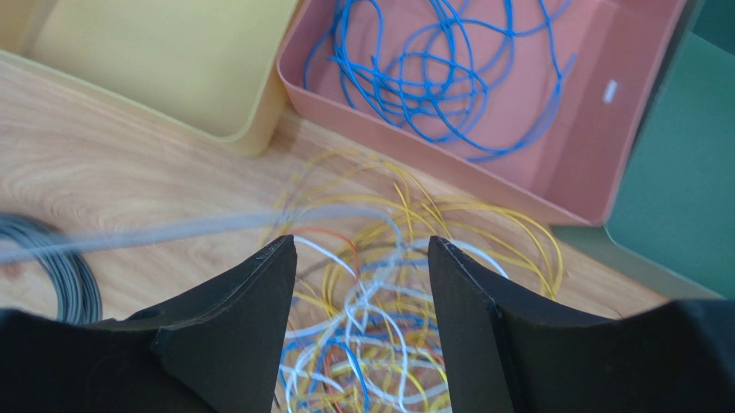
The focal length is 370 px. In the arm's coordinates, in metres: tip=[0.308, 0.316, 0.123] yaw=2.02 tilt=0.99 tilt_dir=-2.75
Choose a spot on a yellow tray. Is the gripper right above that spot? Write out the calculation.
Yellow tray: pixel (172, 58)
Going straight down, the gripper lands at: (351, 247)
Gap right in the image ≈ -0.123 m
Gap up in the image ≈ 0.129 m
Image right, in the arm's axes = (cos(yaw), sin(yaw)) = (cos(2.02), sin(2.02)) = (-0.434, 0.901)
Image up, in the arm's axes = (-sin(yaw), cos(yaw)) = (-0.901, -0.434)
Move = gap right × image right + gap up × image up = -0.123 × (-0.434, 0.901) + 0.129 × (-0.901, -0.434) = (-0.063, -0.167) m
Goal = tip + move = (0.308, 0.316) + (-0.063, -0.167) = (0.245, 0.149) m
Distance to move = √((-0.063)² + (-0.167)²) = 0.178 m
Lined up (within 0.02 m)? 0.178 ≥ 0.02, so no
